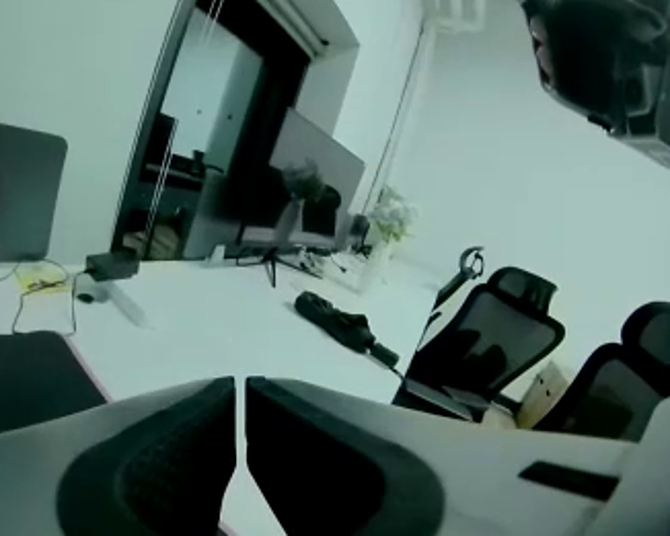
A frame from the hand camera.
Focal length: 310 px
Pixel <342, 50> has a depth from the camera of 54.3in.
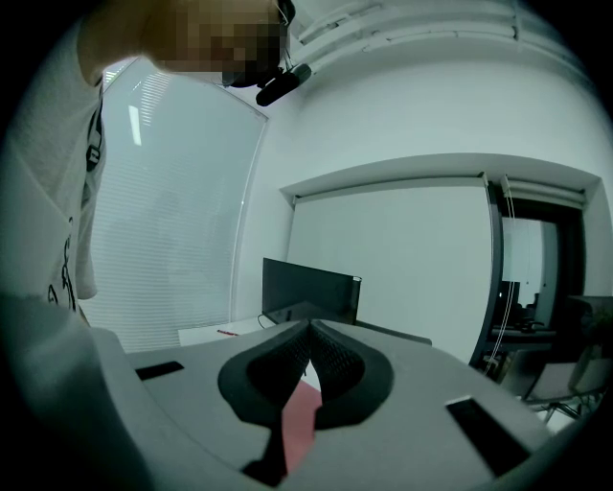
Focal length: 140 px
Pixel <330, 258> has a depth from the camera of 38.0in.
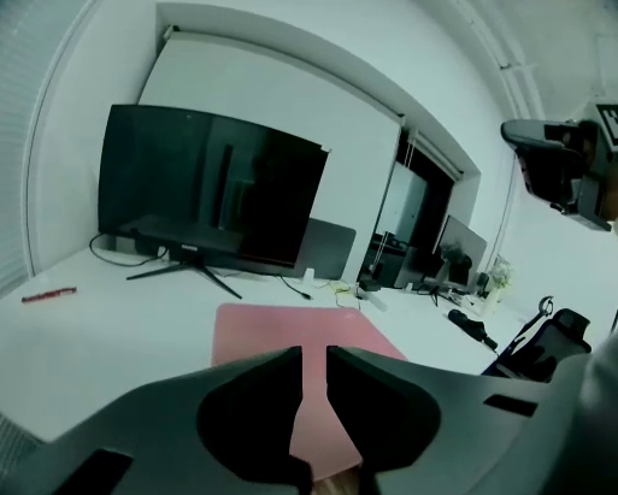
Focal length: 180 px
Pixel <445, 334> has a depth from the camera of 23.1in.
